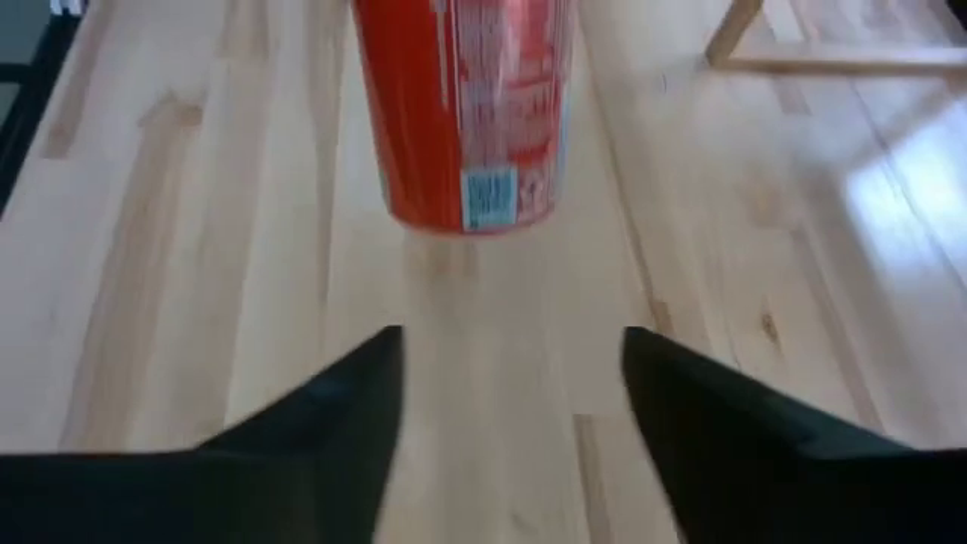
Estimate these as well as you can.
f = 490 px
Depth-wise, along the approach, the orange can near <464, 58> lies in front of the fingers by 4.3 centimeters.
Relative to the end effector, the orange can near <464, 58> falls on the left.
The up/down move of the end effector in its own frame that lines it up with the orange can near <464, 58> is 6.2 centimeters up.
